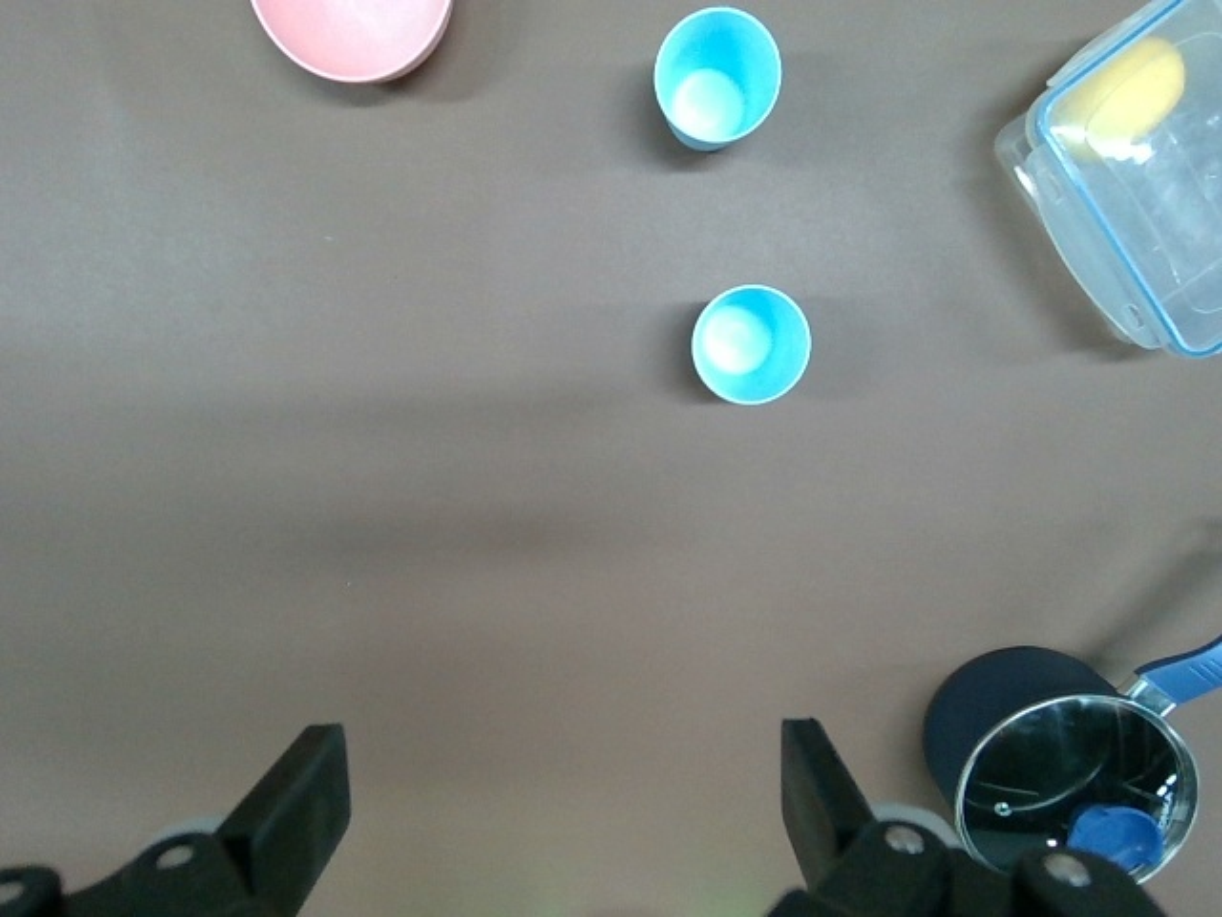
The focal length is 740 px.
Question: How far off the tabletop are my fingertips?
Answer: 0.421 m

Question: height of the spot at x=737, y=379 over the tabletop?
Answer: 0.016 m

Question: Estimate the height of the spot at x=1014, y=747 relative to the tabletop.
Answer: 0.041 m

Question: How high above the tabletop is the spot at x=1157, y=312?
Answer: 0.074 m

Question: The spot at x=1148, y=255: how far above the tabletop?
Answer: 0.062 m

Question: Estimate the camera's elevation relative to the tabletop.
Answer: 0.569 m

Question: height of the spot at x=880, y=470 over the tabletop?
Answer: 0.000 m

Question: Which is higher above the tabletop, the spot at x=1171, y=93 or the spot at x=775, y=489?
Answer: the spot at x=1171, y=93

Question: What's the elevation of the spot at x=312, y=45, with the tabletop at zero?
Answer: 0.026 m

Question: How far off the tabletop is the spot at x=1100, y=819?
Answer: 0.092 m

